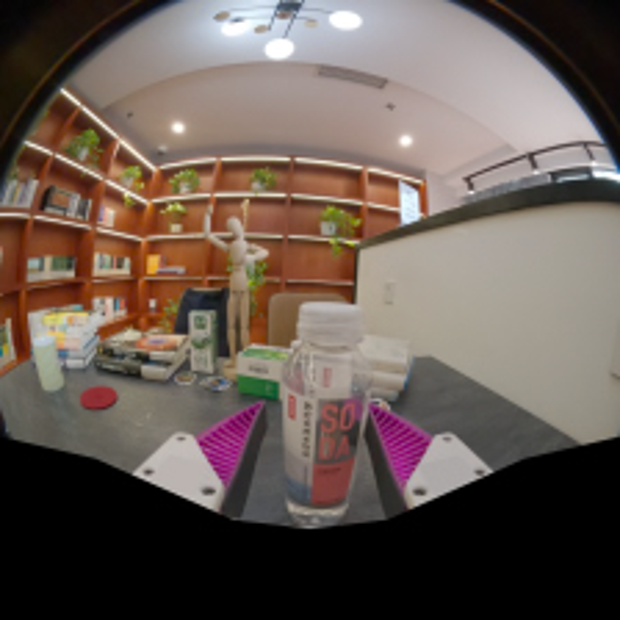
When you look at this picture and think about how far things are from the camera, which would you say is nearer, the white counter wall at (513,305) or the grey tabletop at (499,411)?
(A) the white counter wall (B) the grey tabletop
Answer:
B
I need the depth offset of the spot at pixel (148,300) relative to the green box at (264,363), please.
(A) 1.946m (B) 0.520m (C) 1.006m (D) 0.269m
Answer:
A
Depth reading at the spot at pixel (311,297)?
(A) 1.104m (B) 0.258m (C) 0.125m (D) 0.534m
Answer:
A
Is it the spot at pixel (408,305) or the spot at pixel (286,350) that's closer to the camera?
(A) the spot at pixel (408,305) (B) the spot at pixel (286,350)
Answer:
B
Compared with the spot at pixel (358,192), is the spot at pixel (480,233) closer to the camera?
(A) Yes (B) No
Answer:
A
What's the camera depth reading for the spot at pixel (422,399)?
(A) 0.185m (B) 0.402m
Answer:
B
